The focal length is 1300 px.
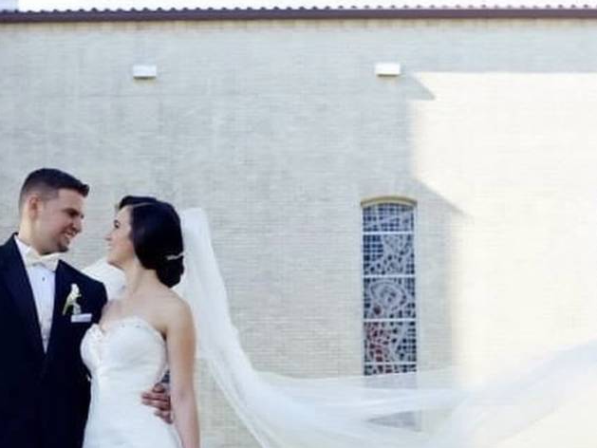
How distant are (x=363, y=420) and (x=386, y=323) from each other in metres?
8.40

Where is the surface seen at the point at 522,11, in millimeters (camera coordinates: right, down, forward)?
(2565, -2431, 14852)

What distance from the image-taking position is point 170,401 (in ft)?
17.1

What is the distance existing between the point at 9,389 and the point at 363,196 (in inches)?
381

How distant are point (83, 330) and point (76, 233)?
0.43 m

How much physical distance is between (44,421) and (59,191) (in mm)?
927

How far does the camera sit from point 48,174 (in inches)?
211

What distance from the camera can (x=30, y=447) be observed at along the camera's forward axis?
5.19 meters

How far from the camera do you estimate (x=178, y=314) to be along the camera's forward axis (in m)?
5.21

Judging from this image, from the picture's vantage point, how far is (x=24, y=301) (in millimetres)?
5329

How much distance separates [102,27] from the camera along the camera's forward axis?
15001 millimetres

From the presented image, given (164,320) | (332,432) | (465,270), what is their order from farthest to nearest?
1. (465,270)
2. (332,432)
3. (164,320)

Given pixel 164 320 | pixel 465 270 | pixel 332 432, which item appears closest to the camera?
pixel 164 320

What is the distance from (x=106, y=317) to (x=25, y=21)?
10197mm

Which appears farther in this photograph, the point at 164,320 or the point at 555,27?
the point at 555,27

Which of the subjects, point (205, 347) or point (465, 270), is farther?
point (465, 270)

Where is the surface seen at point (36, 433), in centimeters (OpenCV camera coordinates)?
(-104, 83, 522)

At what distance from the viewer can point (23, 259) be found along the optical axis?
542 cm

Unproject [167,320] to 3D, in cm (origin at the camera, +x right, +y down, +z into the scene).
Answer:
(-52, 38, 519)

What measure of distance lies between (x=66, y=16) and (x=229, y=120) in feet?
7.12

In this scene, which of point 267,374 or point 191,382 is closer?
point 191,382

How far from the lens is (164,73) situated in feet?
48.9

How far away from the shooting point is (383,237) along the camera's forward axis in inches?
586
